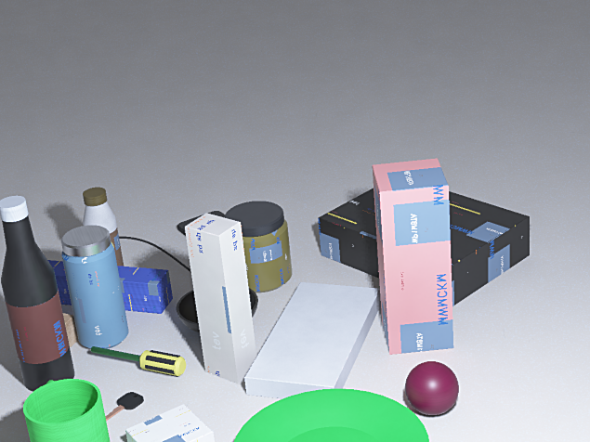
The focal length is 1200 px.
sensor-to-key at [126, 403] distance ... 1.33 metres
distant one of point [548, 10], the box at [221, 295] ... point [548, 10]
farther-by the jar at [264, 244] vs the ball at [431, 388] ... 0.26 metres
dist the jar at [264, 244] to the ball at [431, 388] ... 0.34 metres
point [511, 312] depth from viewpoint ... 1.44 metres
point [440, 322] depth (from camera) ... 1.36 metres
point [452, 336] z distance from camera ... 1.37 metres
